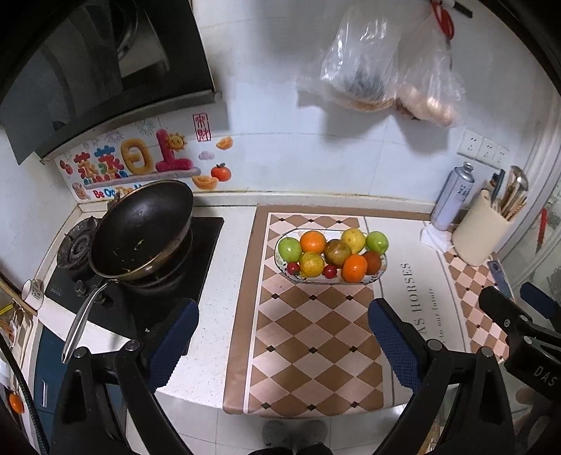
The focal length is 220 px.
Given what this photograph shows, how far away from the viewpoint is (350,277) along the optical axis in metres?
0.428

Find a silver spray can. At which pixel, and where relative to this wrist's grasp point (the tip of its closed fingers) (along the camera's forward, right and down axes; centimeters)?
[452,196], offset (36.0, 51.8, -16.0)

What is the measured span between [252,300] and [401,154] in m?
0.547

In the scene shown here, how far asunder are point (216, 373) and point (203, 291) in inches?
7.77

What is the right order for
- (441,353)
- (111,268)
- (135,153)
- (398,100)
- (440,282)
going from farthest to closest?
(135,153) > (440,282) > (111,268) > (398,100) > (441,353)

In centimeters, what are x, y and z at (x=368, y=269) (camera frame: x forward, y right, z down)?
(45.5, 19.6, 7.2)

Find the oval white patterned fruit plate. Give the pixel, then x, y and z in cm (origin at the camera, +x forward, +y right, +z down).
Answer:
(380,270), at (47.2, 23.7, 7.8)

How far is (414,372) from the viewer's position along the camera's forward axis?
0.060 meters

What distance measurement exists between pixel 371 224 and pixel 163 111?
0.629 metres

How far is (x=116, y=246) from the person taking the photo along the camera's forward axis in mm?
458

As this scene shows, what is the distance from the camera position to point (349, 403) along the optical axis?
0.302 m

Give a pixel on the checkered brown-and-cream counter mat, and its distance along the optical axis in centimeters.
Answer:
(309, 336), 40.2 centimeters

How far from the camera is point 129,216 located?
19.84 inches

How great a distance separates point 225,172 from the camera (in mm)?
589

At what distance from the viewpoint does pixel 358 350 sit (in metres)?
0.375

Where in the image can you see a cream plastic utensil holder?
(479, 231)

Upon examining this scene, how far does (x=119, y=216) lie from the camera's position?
1.589 feet

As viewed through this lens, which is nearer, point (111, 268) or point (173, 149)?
point (111, 268)

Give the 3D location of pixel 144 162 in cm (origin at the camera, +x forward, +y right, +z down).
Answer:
(55.3, -43.7, -24.0)

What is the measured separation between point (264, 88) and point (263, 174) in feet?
0.819

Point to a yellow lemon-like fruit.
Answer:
(311,264)

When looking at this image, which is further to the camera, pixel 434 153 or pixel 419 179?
pixel 419 179
